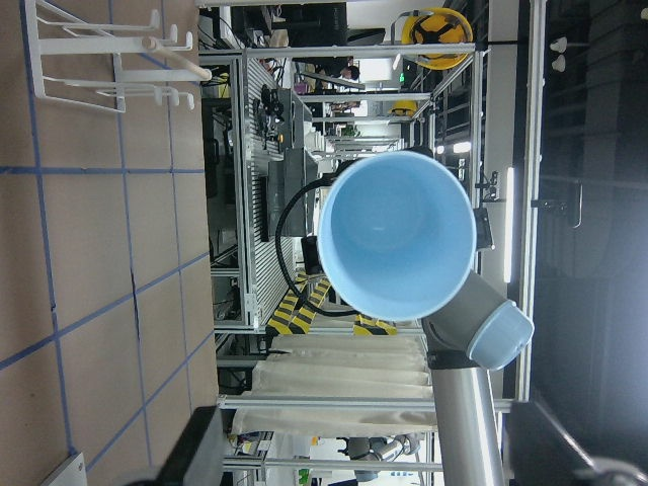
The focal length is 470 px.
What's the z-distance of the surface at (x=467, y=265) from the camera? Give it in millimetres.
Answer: 318 mm.
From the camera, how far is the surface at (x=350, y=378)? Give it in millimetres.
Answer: 2233 mm.
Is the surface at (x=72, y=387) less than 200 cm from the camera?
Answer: Yes.
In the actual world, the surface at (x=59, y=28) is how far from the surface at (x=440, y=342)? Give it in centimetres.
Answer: 69.7 cm.
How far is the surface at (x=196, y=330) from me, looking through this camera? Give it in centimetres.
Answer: 128.4 cm.
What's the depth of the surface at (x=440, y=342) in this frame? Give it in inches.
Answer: 20.4 in.
